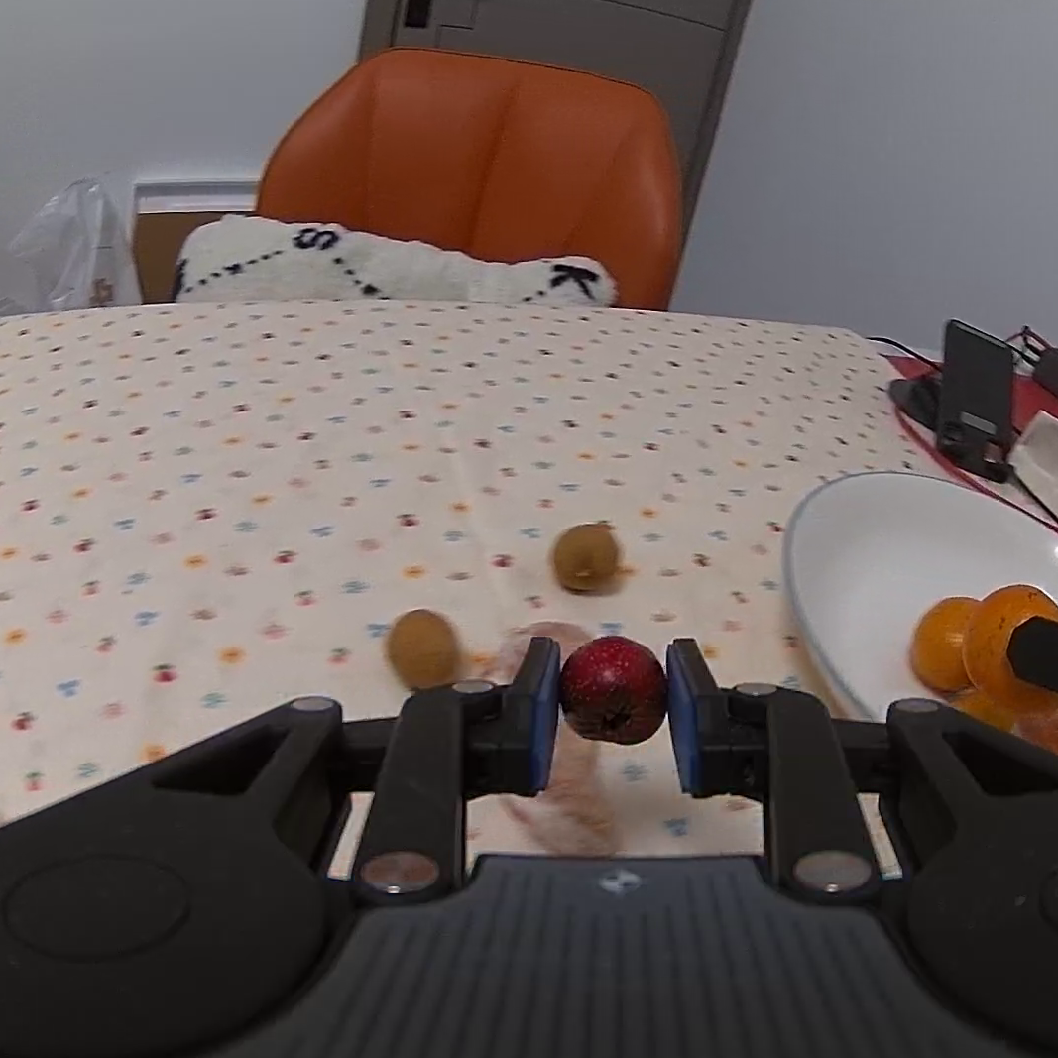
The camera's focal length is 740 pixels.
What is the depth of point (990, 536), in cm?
35.2
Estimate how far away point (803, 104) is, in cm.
140.1
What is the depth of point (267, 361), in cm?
39.2
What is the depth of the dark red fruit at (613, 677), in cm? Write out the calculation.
Actual size ~ 2.1 cm
Edge pixels: (613, 636), (613, 742)
Size in the image = 742 - 636 = 106 px
Distance from the camera = focal length * actual size / size in the image = 740 * 2.1 / 106 = 14.7 cm
